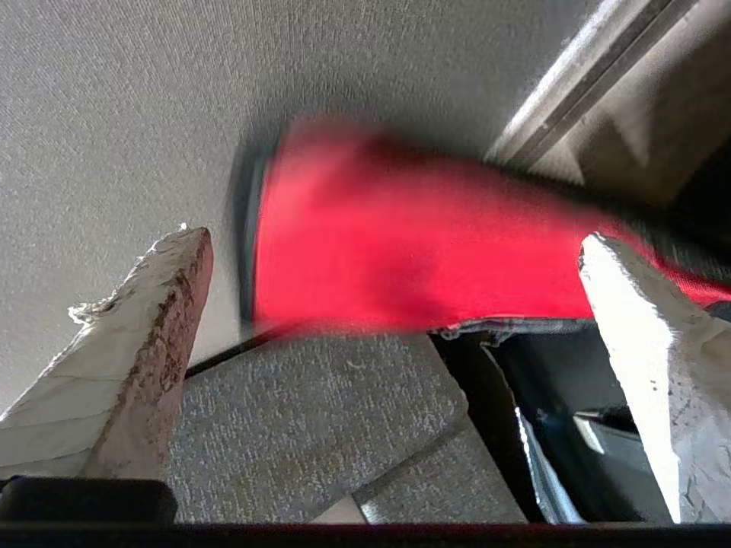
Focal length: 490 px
What's farther from the viewpoint: the spot at (x=89, y=195) or the spot at (x=535, y=112)? Reply in plain English.

The spot at (x=535, y=112), by depth.

The spot at (x=216, y=25) closer than the spot at (x=578, y=62)? Write 1 for yes and 0 for no.

1

Quick one: the spot at (x=432, y=371) or the spot at (x=429, y=61), which is farther out from the camera? Reply in plain English.

The spot at (x=432, y=371).

depth of the spot at (x=636, y=24)
Reply in plain English.

Approximately 29.8 centimeters.

